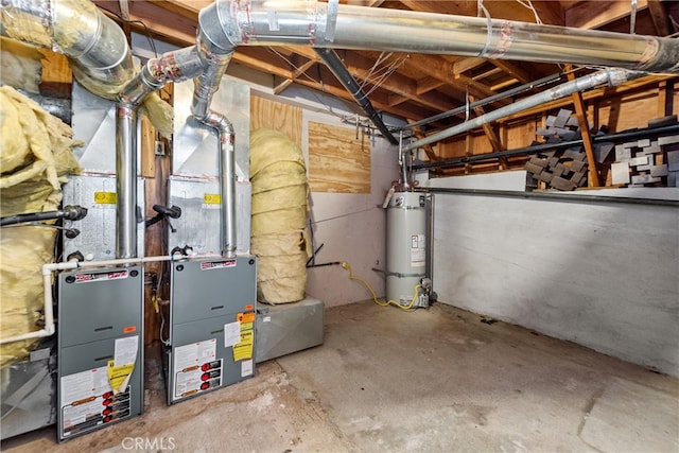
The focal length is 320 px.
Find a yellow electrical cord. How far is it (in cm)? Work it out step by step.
Location: (376, 296)
Edge pixels: (342, 266), (412, 306)
Size in pixels = √((412 - 342)² + (306 - 266)²) = 81 px
Actual size ≈ 75.0 cm
Depth = focal length × actual size / size in pixels = 320 × 75.0 / 81 = 296.3 cm
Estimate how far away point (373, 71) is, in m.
2.434
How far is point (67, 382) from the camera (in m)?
1.439
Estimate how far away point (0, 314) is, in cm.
131.2
